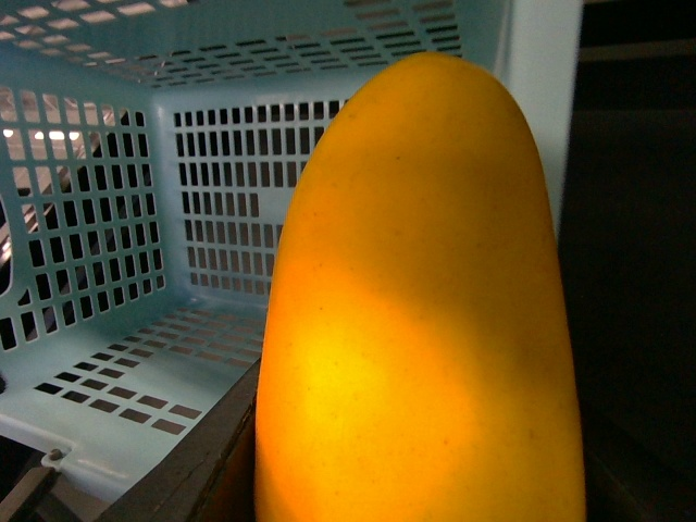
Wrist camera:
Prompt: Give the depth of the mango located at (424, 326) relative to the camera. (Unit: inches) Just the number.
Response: 2.5

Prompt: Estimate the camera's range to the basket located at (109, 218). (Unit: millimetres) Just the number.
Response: 380

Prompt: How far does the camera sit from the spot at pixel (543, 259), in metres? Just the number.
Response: 0.068

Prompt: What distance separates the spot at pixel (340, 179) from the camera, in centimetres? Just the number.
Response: 7.1

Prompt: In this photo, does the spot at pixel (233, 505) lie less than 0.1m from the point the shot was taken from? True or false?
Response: true

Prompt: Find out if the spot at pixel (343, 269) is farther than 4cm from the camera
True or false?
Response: true

